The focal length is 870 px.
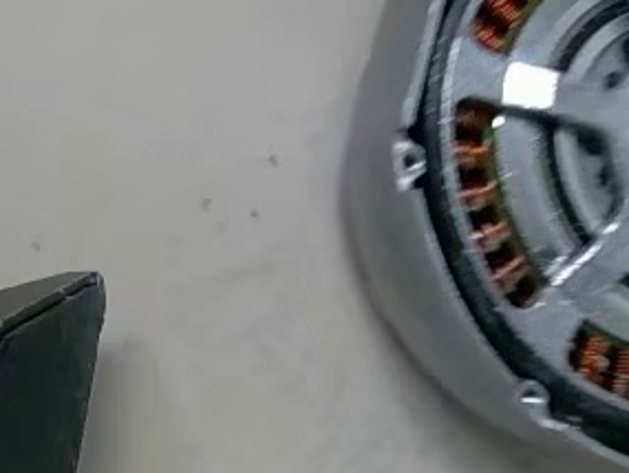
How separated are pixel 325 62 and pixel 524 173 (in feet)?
0.123

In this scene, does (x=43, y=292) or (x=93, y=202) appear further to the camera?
(x=93, y=202)

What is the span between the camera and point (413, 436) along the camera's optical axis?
5.14 inches

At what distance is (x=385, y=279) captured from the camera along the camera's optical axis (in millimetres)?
127

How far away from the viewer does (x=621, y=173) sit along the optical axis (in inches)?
4.70

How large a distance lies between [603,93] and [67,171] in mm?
76

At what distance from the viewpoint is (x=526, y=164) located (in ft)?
0.387

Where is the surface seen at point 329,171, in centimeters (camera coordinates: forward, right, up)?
(13.4, 0.2, 1.0)

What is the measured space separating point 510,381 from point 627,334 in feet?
0.061

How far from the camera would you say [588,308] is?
11.7cm

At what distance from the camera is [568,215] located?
119 mm

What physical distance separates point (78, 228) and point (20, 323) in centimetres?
4.5

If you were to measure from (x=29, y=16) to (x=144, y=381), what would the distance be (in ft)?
0.182

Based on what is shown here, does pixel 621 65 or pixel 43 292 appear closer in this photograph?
pixel 43 292

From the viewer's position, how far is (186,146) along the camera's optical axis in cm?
12.8

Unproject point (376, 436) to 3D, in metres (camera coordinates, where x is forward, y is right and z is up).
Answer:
(0.129, 0.009, -0.029)

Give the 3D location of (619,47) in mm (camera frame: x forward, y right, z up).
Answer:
(125, 44, 27)

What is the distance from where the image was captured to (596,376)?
117mm

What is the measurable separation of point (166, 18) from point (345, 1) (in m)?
0.029

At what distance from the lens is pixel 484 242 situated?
4.50 inches

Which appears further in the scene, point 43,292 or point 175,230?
point 175,230
